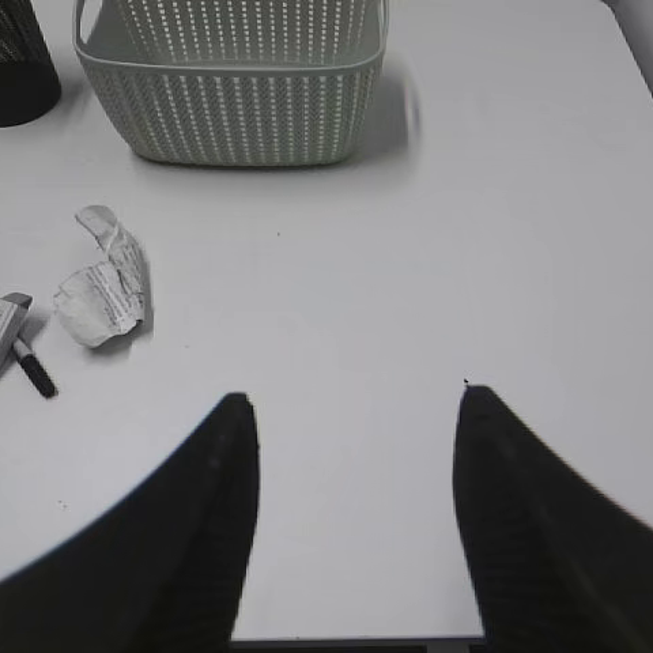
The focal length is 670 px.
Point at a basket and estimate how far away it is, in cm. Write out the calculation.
Pixel: (206, 82)
Endpoints: (91, 83), (376, 83)
Size in the image = 376 − 91 = 285 px
Real size ≈ 18.3 cm
Distance from the camera = focal length × real size / size in the image = 670 × 18.3 / 285 = 43.0 cm
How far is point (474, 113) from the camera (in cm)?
53.3
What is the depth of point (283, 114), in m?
0.439
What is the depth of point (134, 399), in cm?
36.8
